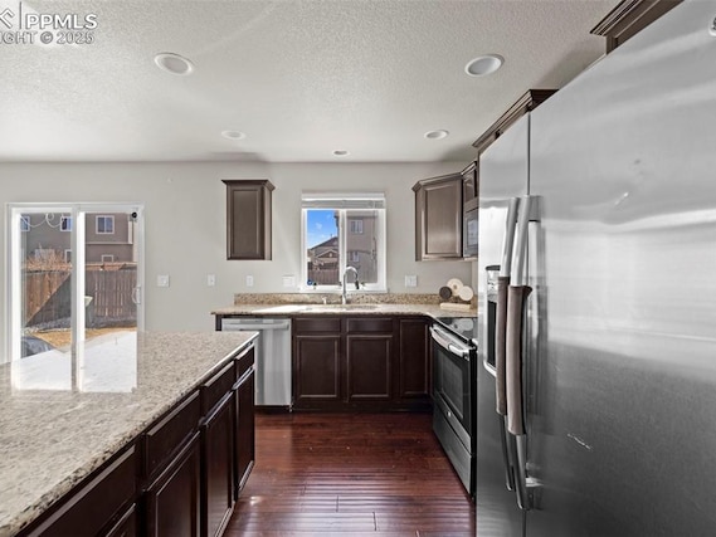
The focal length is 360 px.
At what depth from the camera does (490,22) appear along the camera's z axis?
1.74 m

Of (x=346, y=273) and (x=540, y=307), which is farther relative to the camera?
(x=346, y=273)

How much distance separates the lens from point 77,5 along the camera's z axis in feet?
5.05

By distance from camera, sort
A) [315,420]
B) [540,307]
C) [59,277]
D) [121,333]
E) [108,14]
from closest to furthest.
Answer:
1. [540,307]
2. [108,14]
3. [121,333]
4. [315,420]
5. [59,277]

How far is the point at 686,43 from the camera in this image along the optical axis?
22.6 inches

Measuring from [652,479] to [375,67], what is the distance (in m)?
2.15

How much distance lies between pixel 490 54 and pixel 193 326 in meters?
3.68

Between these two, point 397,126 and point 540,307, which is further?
point 397,126

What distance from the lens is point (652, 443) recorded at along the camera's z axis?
649 millimetres

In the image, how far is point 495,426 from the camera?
124 cm

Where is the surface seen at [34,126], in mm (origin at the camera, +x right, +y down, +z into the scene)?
(-2683, -1180, 2829)

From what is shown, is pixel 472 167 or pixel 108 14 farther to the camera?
pixel 472 167

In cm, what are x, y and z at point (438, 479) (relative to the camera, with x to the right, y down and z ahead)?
(50, 132, 224)

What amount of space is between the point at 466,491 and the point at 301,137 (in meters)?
2.92

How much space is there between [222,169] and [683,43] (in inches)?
156

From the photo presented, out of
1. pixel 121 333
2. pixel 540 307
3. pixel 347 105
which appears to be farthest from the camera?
pixel 347 105

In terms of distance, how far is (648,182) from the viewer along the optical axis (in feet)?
2.12

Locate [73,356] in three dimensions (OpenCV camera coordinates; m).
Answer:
(-1.24, 0.38, 1.49)

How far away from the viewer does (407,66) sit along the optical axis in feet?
6.81

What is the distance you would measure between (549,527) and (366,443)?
1.91 m

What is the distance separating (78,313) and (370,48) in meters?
4.13

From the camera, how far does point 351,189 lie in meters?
3.99

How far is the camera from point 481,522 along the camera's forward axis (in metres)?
1.42
